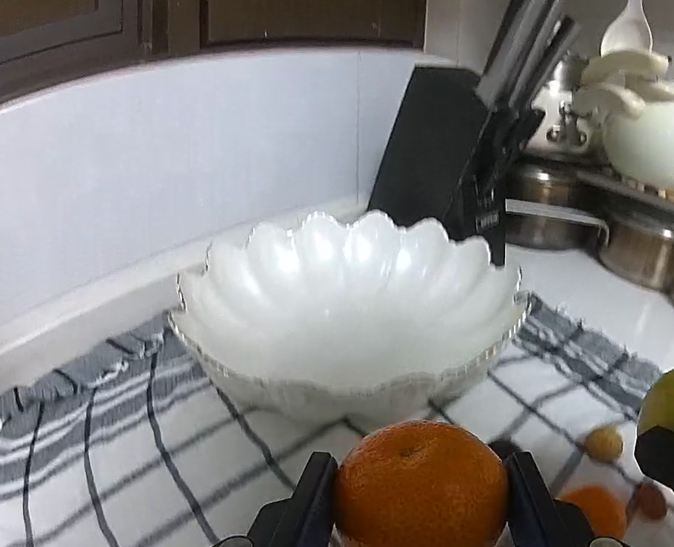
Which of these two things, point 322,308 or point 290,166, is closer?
point 322,308

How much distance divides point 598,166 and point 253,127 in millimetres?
411

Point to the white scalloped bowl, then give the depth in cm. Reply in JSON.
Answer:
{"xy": [351, 294], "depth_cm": 45.8}

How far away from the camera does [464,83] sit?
41.0cm

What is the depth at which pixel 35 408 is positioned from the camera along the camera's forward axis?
1.086 feet

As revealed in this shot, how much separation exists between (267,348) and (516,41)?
0.345 m

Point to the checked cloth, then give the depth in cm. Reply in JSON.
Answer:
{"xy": [92, 510], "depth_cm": 24.6}

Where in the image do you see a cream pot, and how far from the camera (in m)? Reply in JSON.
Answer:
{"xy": [662, 138], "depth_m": 0.385}

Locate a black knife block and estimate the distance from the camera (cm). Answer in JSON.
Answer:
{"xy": [461, 156], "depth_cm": 42.4}

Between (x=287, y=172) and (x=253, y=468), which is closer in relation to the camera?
(x=253, y=468)

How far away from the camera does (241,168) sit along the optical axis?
0.481m

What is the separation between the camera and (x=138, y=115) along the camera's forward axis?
0.385 meters

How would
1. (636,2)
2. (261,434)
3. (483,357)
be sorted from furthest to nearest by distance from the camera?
(636,2) → (261,434) → (483,357)

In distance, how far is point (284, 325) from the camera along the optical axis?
0.417m

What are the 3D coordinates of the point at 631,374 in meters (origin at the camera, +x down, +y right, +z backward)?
(0.082, 0.256, -0.332)

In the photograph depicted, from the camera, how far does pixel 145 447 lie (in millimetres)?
296

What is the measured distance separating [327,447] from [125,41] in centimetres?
50.7

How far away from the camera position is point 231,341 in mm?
374

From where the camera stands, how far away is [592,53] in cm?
50.4

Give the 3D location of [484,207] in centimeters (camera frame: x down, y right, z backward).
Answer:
(-7.4, 15.5, -47.1)

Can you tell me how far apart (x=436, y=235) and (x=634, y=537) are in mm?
334
